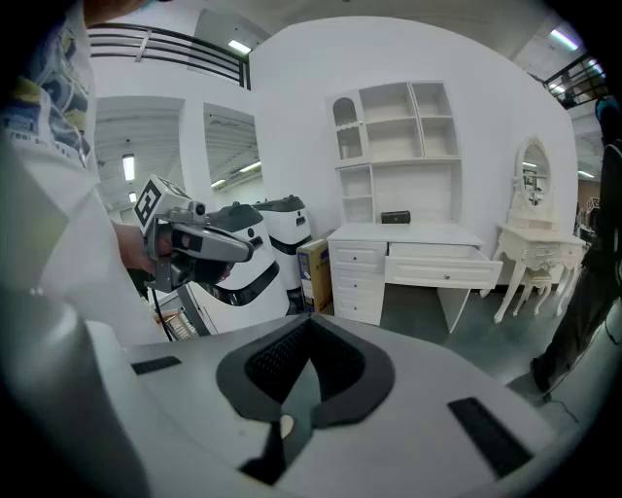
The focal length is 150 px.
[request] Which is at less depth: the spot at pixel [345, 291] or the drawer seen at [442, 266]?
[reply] The drawer seen at [442, 266] is nearer the lens.
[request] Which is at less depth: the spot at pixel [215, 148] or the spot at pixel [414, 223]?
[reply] The spot at pixel [414, 223] is nearer the lens.
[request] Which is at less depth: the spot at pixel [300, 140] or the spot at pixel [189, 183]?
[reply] The spot at pixel [189, 183] is nearer the lens.
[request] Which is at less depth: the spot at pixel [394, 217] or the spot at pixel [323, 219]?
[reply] The spot at pixel [394, 217] is nearer the lens.
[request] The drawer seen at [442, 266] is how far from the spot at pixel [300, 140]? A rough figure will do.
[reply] About 1688 mm apart.
